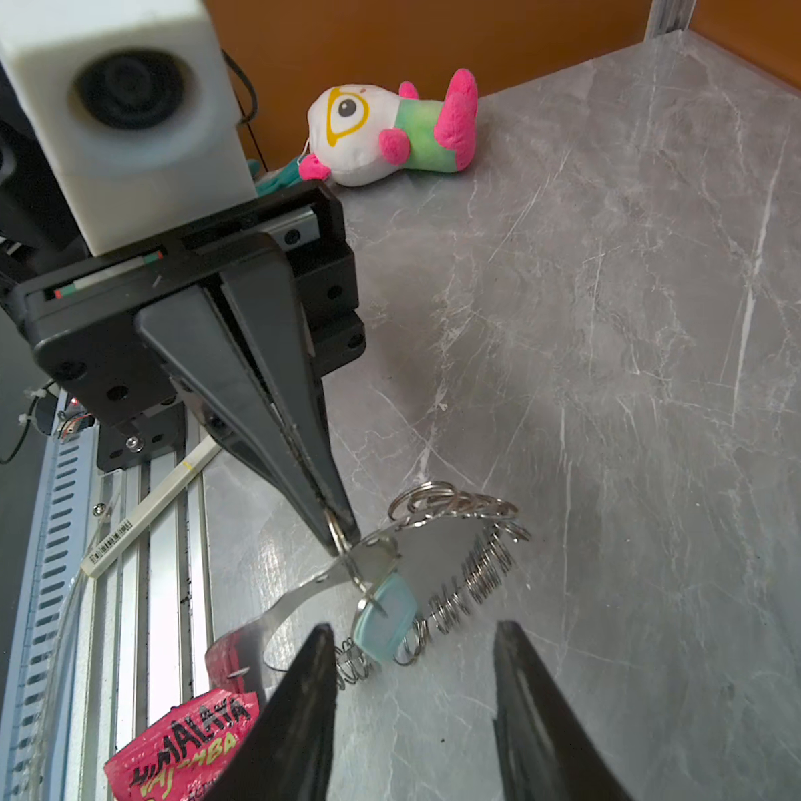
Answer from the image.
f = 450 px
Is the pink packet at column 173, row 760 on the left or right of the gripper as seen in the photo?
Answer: Left
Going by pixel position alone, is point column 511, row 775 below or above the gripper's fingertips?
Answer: Below
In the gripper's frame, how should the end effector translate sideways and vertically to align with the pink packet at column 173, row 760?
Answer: Left: 5.4 in, then down: 7.8 in
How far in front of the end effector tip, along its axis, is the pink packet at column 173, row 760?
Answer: 3.0 in
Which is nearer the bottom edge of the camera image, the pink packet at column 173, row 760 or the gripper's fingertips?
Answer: The pink packet at column 173, row 760
